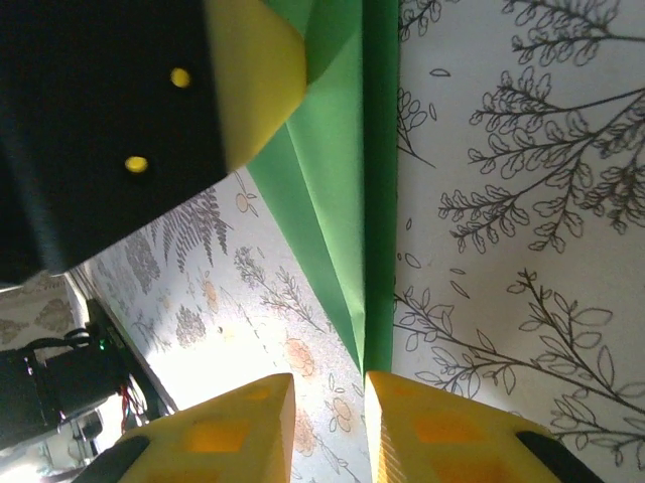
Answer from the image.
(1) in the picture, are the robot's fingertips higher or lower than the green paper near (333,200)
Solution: Lower
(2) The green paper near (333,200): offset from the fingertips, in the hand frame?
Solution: Right: 0 centimetres; up: 3 centimetres; forward: 4 centimetres
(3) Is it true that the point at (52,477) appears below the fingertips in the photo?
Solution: Yes
